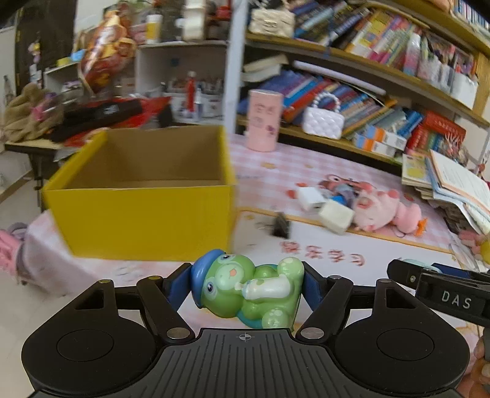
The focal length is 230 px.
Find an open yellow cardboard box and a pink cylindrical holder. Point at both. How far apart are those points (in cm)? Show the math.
Open yellow cardboard box: pixel (147, 220), depth ≈ 24.3 cm
Pink cylindrical holder: pixel (263, 119), depth ≈ 54.9 cm
Difference in the image plane ≈ 28.8 cm
Depth difference = 54.9 - 24.3 = 30.6 cm
Distance = √(difference in the image plane² + depth difference²) = √(28.8² + 30.6²) = 42.0 cm
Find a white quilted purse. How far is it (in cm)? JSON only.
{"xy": [323, 121], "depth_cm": 63.0}
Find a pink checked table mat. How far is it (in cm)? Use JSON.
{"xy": [337, 171], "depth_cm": 56.7}
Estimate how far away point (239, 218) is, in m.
0.375
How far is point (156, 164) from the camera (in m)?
0.420
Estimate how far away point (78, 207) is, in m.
0.213
